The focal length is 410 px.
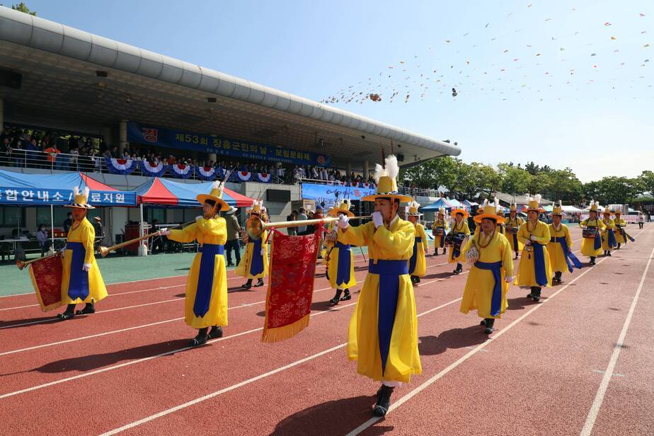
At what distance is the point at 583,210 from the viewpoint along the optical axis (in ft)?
212

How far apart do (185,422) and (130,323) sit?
394cm

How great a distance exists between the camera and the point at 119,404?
388 cm

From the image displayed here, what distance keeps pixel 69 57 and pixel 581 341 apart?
19565 millimetres

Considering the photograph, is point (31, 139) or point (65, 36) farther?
point (31, 139)

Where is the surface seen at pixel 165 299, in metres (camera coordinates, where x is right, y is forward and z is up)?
(-3.52, 8.91, -1.77)

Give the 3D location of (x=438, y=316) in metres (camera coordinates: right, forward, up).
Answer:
(2.03, 7.41, -1.78)

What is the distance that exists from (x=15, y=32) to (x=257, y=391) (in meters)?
17.3

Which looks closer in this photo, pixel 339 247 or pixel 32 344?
pixel 32 344

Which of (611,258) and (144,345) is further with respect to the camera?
(611,258)

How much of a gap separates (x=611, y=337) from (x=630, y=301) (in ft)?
10.8

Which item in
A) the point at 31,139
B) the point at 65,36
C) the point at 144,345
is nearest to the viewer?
the point at 144,345

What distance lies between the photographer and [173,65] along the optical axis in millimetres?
19234

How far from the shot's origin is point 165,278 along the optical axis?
11773 mm

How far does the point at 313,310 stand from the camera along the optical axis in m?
7.70

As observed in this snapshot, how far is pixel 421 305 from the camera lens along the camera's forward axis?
27.1 feet

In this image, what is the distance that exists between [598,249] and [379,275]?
14.4 m

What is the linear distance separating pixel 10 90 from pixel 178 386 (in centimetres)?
2167

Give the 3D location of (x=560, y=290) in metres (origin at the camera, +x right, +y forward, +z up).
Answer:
(5.63, 9.81, -1.75)

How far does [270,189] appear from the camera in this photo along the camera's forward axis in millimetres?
25891

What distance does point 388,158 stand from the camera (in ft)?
14.0

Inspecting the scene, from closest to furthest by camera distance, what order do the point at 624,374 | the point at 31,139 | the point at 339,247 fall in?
1. the point at 624,374
2. the point at 339,247
3. the point at 31,139

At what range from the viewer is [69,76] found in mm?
18422
